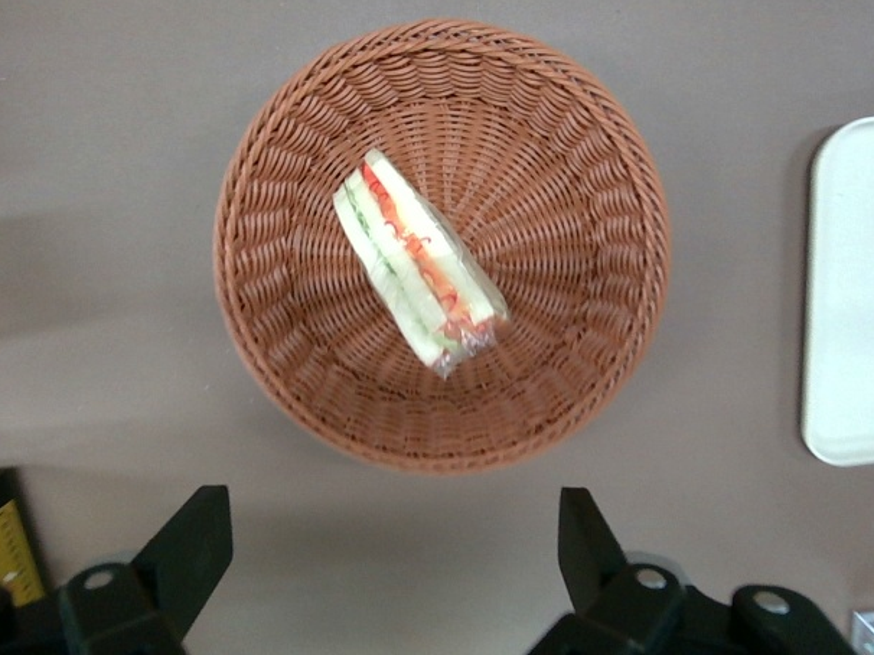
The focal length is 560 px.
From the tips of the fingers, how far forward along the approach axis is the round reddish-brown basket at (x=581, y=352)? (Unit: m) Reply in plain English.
Roughly 0.236 m ahead of the tips.

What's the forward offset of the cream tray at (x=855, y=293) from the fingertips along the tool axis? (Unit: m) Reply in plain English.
I'd say 0.260 m.

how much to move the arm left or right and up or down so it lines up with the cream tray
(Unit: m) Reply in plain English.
Shift 0.326 m right and 0.026 m up.

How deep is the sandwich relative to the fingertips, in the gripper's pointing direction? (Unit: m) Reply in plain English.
The sandwich is 0.153 m ahead.

